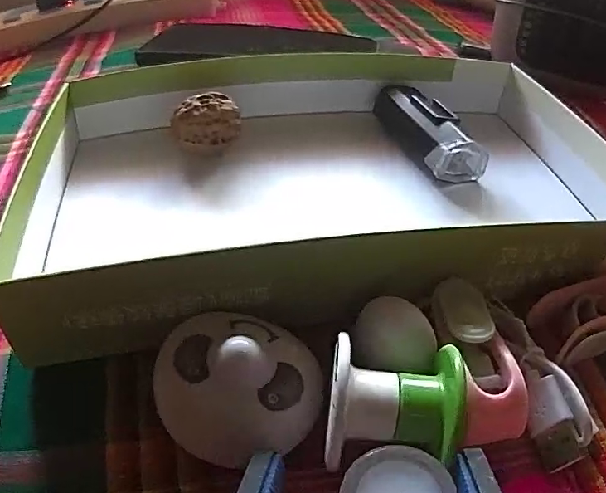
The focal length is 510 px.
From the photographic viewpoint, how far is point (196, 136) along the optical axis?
8.45 inches

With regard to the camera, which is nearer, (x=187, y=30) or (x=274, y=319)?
(x=274, y=319)

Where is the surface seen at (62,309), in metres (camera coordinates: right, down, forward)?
(-0.066, 0.015, 0.128)

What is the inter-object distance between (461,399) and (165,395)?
73mm

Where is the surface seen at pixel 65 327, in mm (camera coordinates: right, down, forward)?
(-67, 20, 132)

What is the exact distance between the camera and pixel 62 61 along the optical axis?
1.159ft

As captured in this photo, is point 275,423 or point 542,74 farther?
point 542,74

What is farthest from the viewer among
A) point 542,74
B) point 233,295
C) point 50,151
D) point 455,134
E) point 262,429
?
point 542,74

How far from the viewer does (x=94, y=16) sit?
1.310 ft

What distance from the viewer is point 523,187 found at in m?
0.228

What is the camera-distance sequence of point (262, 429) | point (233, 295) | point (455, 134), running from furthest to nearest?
point (455, 134), point (233, 295), point (262, 429)

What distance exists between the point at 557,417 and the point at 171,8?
0.430 metres

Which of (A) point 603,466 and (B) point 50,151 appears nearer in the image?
(A) point 603,466

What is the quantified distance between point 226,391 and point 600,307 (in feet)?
0.424

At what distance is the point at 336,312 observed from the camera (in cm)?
15.2

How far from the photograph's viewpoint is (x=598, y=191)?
0.209m

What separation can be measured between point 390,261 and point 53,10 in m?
0.430

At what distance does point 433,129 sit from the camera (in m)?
0.223

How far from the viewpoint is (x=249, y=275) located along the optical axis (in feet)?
0.445

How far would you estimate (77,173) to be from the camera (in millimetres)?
222

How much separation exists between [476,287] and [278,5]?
0.401m

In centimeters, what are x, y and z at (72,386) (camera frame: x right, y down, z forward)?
(-7.1, 3.9, 14.1)
